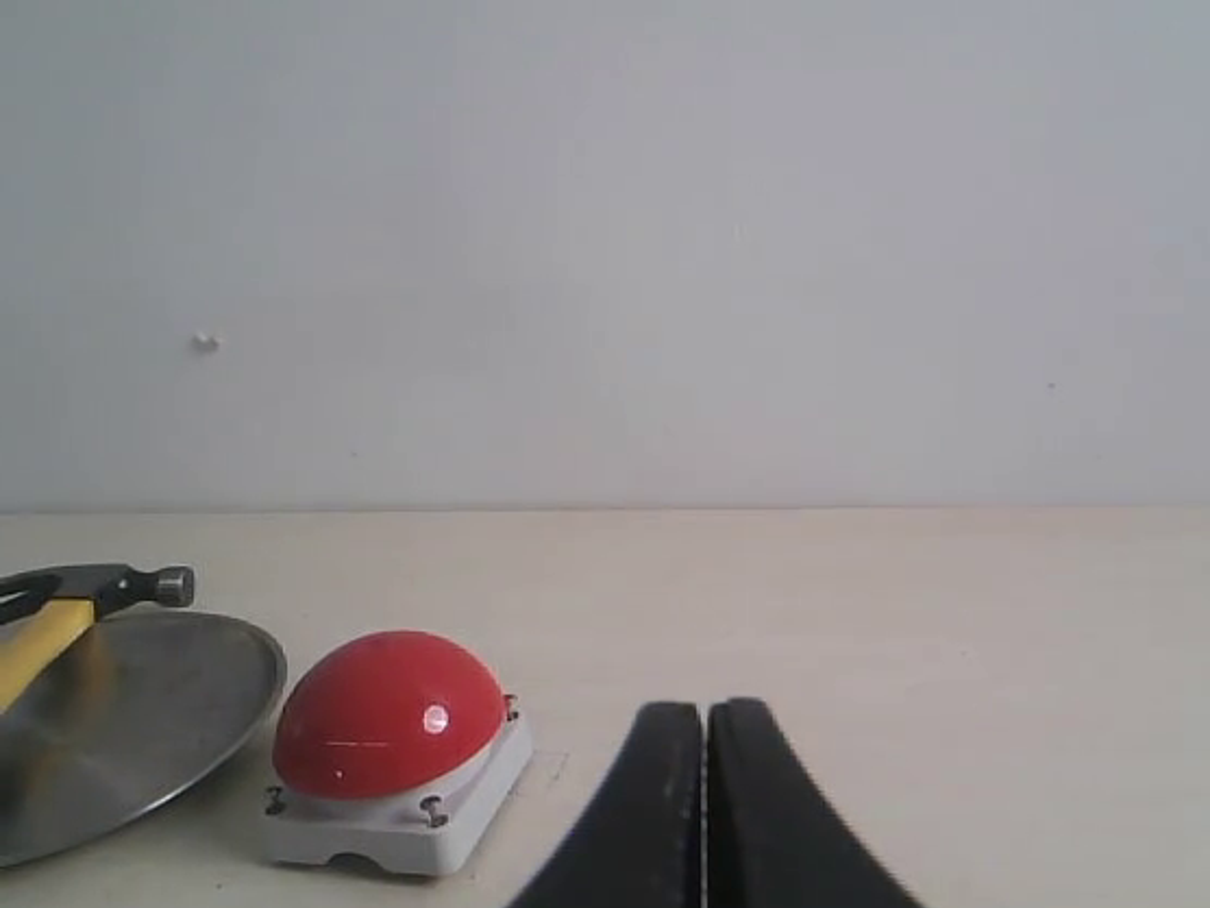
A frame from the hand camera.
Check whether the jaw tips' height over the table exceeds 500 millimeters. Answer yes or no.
No
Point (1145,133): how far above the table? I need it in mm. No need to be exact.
Approximately 224 millimeters
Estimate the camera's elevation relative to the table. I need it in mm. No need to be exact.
Approximately 296 millimeters
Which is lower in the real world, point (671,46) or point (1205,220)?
Point (1205,220)
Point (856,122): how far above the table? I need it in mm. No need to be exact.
Approximately 240 millimeters
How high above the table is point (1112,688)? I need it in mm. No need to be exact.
Approximately 0 millimeters
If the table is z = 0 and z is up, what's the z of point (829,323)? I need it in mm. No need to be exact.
Approximately 124 millimeters
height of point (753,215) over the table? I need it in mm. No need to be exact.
Approximately 192 millimeters
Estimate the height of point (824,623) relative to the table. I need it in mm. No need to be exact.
Approximately 0 millimeters
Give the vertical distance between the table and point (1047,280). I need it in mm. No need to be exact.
Approximately 146 millimeters
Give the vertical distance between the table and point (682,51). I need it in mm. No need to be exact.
Approximately 285 millimeters
